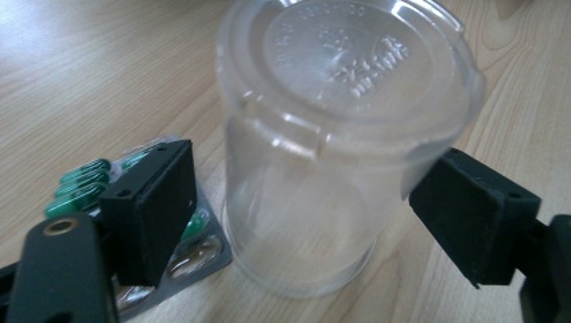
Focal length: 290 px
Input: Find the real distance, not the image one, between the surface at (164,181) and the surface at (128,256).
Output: Approximately 2.0 cm.
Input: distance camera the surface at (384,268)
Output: Approximately 12.5 cm.
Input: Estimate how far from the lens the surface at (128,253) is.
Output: Approximately 6.9 cm.
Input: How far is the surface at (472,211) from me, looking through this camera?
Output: Approximately 7.7 cm.
